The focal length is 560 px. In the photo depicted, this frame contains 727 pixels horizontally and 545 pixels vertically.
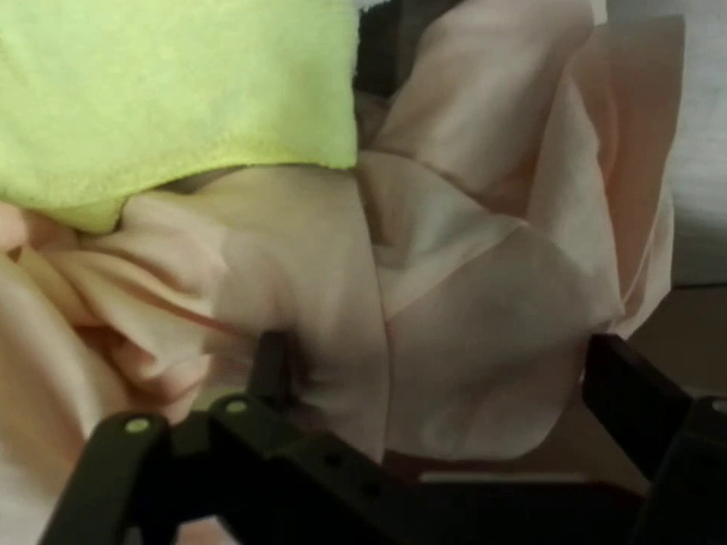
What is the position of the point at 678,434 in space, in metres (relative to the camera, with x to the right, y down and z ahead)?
(0.056, 0.029, 0.102)

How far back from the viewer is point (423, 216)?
159 mm

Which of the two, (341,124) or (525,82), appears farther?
(525,82)

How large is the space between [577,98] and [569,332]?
0.07 metres

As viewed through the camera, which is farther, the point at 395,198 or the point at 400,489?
the point at 395,198

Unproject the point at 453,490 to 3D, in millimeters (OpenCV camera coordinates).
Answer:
(15, 37, 94)

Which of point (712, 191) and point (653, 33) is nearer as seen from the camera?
point (653, 33)

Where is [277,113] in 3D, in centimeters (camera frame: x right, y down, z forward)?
(-2.2, -4.1, 14.2)

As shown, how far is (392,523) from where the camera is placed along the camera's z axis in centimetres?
7.6

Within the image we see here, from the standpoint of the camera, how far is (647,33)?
17.2 cm

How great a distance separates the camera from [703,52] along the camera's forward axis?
0.24 meters

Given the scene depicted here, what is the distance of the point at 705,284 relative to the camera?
29.2cm

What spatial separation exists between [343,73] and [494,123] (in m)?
0.06

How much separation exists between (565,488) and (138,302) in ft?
0.40

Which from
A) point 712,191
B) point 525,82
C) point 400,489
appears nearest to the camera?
point 400,489

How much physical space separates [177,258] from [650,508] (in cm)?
13.1

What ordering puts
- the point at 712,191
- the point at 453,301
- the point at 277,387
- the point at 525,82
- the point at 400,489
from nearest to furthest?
the point at 400,489 → the point at 277,387 → the point at 453,301 → the point at 525,82 → the point at 712,191

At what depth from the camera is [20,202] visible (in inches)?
6.82

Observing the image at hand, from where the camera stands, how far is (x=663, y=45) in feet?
0.55

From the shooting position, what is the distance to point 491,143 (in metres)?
0.17

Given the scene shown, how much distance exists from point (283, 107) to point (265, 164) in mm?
25

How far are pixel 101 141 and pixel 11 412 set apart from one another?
7.8cm

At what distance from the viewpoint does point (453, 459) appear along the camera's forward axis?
17.0cm
